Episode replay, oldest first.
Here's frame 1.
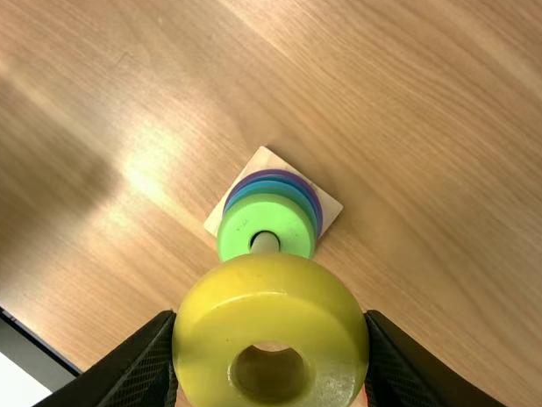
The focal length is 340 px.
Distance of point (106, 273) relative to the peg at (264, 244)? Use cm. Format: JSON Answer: {"answer_cm": 20.9}
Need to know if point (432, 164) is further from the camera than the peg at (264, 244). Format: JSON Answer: {"answer": true}
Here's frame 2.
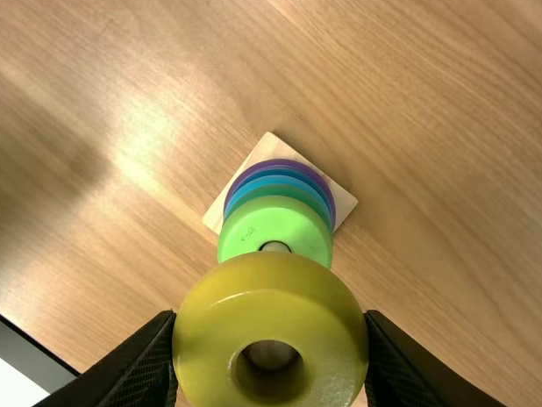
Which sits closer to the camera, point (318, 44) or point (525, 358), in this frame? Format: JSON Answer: {"answer": "point (318, 44)"}
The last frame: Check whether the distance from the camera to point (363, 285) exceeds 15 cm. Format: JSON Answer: {"answer": true}
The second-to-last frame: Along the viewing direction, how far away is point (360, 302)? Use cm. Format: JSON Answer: {"answer_cm": 30.6}
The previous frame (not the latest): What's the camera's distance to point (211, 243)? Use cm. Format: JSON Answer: {"answer_cm": 30.2}
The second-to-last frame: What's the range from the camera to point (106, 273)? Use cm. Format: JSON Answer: {"answer_cm": 30.8}
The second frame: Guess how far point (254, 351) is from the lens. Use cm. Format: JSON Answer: {"answer_cm": 9.5}
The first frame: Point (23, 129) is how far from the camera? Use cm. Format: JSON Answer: {"answer_cm": 29.5}
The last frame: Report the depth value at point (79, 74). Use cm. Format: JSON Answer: {"answer_cm": 25.4}
